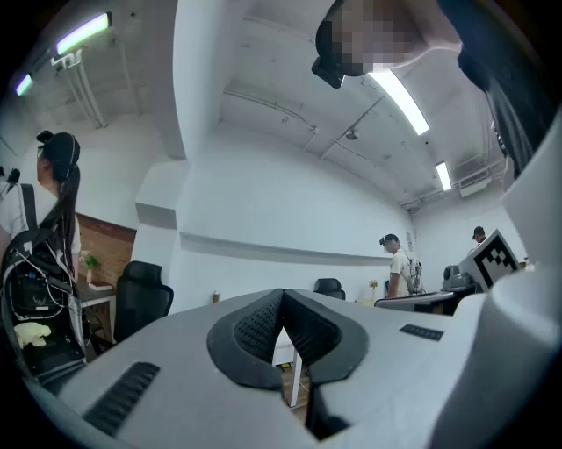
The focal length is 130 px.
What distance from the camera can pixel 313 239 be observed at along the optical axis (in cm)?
158.8

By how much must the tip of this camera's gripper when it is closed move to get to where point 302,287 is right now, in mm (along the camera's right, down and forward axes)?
(242, 724, 1398)

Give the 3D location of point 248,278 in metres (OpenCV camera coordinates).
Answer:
(-0.354, 0.577, 1.303)

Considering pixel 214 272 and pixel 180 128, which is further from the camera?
pixel 214 272

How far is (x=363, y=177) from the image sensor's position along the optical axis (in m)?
2.50

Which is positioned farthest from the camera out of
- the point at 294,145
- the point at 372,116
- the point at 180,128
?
the point at 294,145

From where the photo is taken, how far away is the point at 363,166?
220.1cm

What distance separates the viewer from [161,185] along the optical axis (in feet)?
2.91

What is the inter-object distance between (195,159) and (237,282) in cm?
138.3

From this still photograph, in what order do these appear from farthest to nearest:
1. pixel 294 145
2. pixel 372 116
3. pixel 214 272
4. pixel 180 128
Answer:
pixel 294 145 > pixel 372 116 > pixel 214 272 > pixel 180 128

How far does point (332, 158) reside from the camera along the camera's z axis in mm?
2153

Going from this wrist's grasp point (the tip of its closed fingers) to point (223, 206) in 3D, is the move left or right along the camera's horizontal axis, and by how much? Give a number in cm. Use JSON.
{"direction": "left", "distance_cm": 59.4}

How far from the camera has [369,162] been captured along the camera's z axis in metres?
2.10

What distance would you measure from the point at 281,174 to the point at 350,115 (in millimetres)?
1280

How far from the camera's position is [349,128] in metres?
1.51

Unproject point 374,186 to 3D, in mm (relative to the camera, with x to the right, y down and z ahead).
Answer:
(2187, -882, 2700)

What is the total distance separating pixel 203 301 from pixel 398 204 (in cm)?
509.7

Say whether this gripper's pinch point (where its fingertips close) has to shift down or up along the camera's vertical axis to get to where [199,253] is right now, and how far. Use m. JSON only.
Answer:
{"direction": "down", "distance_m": 0.242}

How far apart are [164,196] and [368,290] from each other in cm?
304.6

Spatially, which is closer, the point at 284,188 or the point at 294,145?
the point at 284,188

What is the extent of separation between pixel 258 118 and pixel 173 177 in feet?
4.58

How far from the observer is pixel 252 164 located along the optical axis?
5.083ft

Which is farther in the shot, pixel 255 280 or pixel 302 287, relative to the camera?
pixel 302 287

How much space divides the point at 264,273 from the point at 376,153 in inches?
102.60

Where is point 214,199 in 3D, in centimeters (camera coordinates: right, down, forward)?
(-67.7, -24.3, 124.1)

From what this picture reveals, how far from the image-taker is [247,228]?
1299mm

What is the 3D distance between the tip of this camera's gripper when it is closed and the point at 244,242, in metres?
1.20
